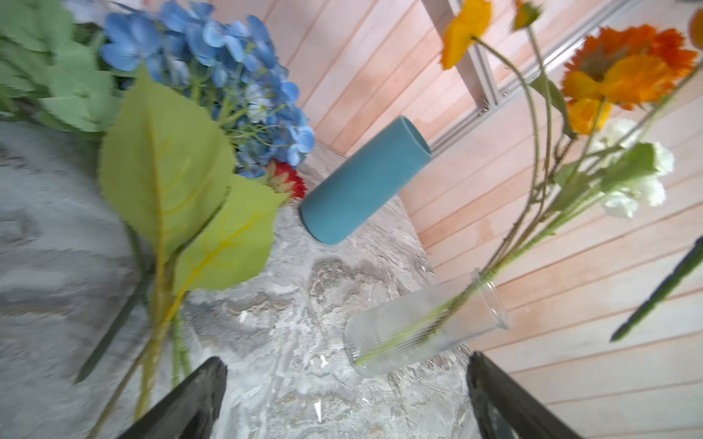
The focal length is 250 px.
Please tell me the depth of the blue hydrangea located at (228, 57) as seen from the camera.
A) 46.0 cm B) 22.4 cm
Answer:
B
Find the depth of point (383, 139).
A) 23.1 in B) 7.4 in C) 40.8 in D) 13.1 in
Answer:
D
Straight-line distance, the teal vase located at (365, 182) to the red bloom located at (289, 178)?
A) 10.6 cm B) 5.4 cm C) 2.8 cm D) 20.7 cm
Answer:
A
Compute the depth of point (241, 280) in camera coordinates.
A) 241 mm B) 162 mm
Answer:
A
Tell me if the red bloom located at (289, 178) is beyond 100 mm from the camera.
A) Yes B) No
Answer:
A
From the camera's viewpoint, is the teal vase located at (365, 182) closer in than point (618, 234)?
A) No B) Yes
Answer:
B
